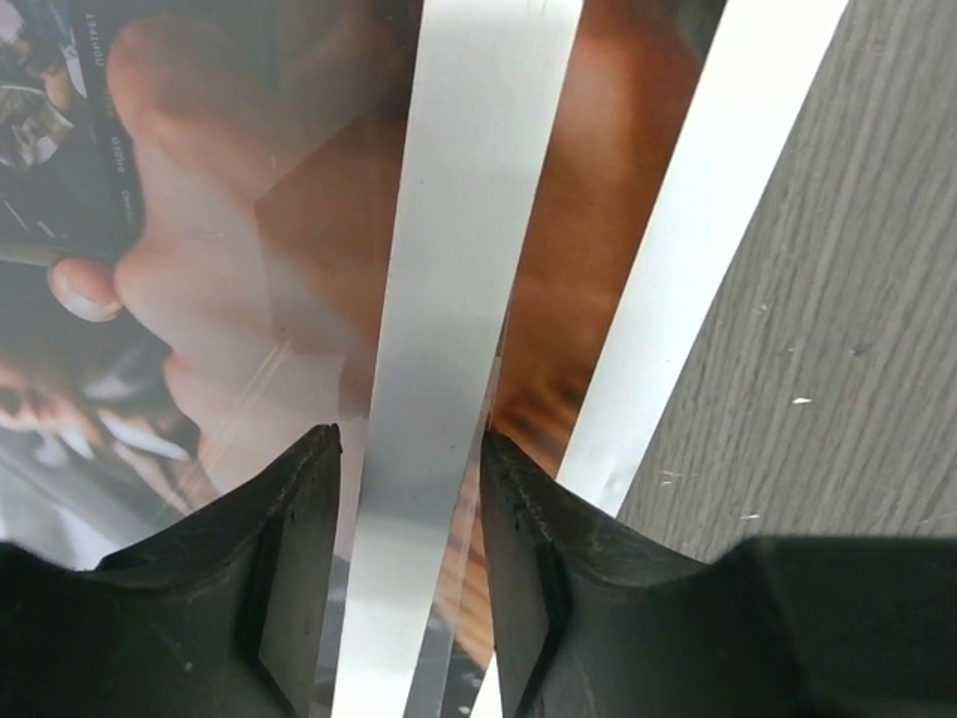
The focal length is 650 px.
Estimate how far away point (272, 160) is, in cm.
12.0
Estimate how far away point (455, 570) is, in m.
0.169
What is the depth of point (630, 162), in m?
0.109
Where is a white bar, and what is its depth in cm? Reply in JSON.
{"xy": [773, 38], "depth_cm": 9.7}
